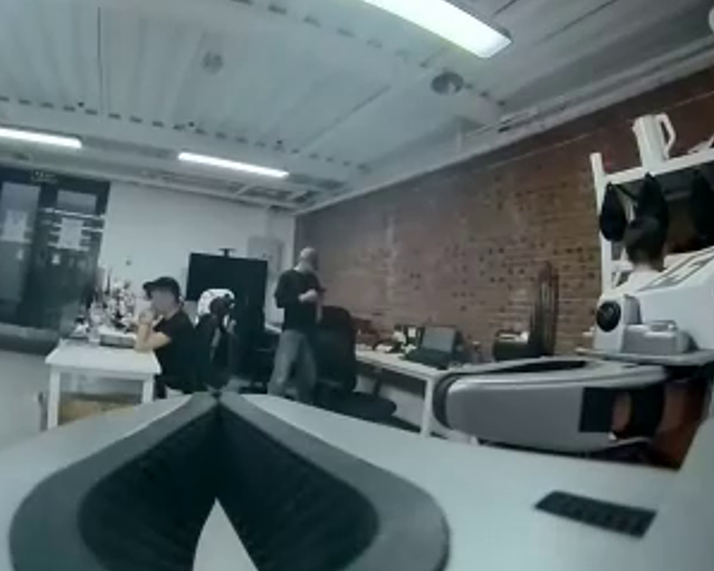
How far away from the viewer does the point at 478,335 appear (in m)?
3.26

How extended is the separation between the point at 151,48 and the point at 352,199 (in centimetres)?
314.5

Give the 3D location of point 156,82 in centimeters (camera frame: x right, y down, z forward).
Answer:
(-155.8, -168.9, 234.8)

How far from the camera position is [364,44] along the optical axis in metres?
2.16

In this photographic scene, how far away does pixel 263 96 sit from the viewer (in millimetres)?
2770

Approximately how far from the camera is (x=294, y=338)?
3427mm

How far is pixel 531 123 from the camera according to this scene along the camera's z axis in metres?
2.81

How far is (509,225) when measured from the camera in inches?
121.18

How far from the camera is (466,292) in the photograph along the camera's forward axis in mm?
3392

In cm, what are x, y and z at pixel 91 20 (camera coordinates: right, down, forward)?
(-157.7, -172.3, 148.5)

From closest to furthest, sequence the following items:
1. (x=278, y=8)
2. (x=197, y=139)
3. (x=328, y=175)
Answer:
(x=278, y=8)
(x=197, y=139)
(x=328, y=175)

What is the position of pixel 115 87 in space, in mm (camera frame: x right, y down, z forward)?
(-1964, -1707, 2298)

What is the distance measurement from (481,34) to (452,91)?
1.685 ft

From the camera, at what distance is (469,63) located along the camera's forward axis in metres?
2.44

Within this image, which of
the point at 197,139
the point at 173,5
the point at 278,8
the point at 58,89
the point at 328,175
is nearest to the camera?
the point at 173,5

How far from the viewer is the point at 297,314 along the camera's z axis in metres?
3.47

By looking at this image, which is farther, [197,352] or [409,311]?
[409,311]

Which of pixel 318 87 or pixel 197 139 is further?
pixel 197 139

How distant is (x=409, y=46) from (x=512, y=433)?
2668mm

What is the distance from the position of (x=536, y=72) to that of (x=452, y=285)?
1.88 metres

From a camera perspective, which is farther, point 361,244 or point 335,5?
point 361,244

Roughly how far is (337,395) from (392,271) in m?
1.59

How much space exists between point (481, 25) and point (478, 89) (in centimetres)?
136.8
